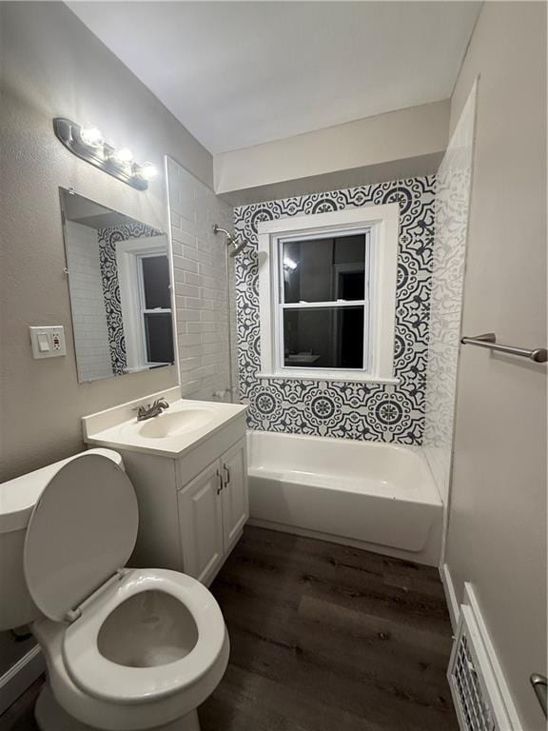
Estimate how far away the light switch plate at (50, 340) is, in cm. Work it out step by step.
Edges: (30, 341), (65, 341)
Physical size ≈ 13.2 cm
Apparent size = 65 − 30 = 35 px
Focal length ≈ 290 px
Distance = focal length × physical size ÷ apparent size = 290 × 13.2 ÷ 35 = 109.4 cm
